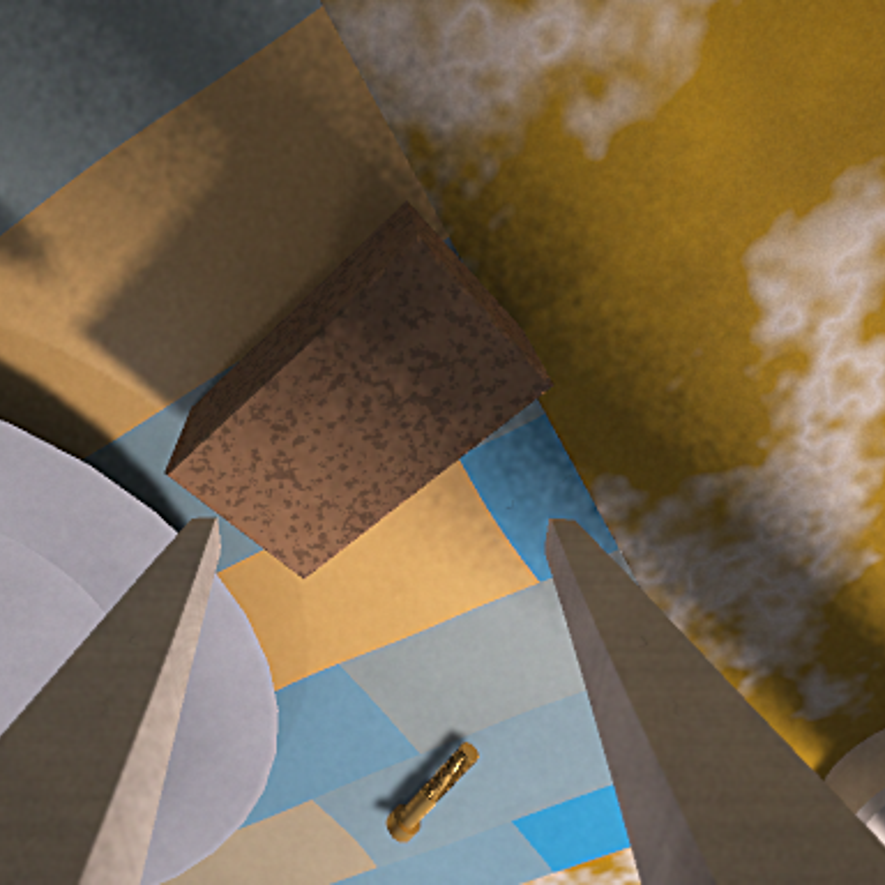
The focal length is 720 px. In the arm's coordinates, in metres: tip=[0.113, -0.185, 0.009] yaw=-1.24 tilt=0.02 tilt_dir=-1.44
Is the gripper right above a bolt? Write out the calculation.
Bolt: at (429, 791)
Where the gripper would land: (379, 469)
Offset right in the picture ~ 0.023 m
Offset up in the picture ~ -0.165 m
Picture right, in the arm's axes = (cos(yaw), sin(yaw)) = (cos(-1.24), sin(-1.24)) = (0.325, -0.946)
Picture up, in the arm's axes = (-sin(yaw), cos(yaw)) = (0.946, 0.325)
Move = offset right * picture right + offset up * picture up = 0.023 * (0.325, -0.946) + (-0.165) * (0.946, 0.325) = (-0.149, -0.075) m
Target = tip + move = (0.113, -0.185) + (-0.149, -0.075) = (-0.036, -0.260) m
Distance to move = sqrt((-0.149)**2 + (-0.075)**2) = 0.167 m
Lined up (within 0.02 m)? 0.167 >= 0.02, so no
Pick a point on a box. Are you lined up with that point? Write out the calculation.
Box: at (358, 397)
Where the gripper would land: (379, 469)
Offset right in the picture ~ -0.005 m
Offset up in the picture ~ 0.020 m
Picture right, in the arm's axes = (cos(yaw), sin(yaw)) = (cos(-1.24), sin(-1.24)) = (0.325, -0.946)
Picture up, in the arm's axes = (-sin(yaw), cos(yaw)) = (0.946, 0.325)
Move = offset right * picture right + offset up * picture up = -0.005 * (0.325, -0.946) + 0.020 * (0.946, 0.325) = (0.017, 0.011) m
Target = tip + move = (0.113, -0.185) + (0.017, 0.011) = (0.130, -0.174) m
Distance to move = sqrt(0.017**2 + 0.011**2) = 0.02025 m
Lined up (within 0.02 m)? 0.02025 >= 0.02, so no
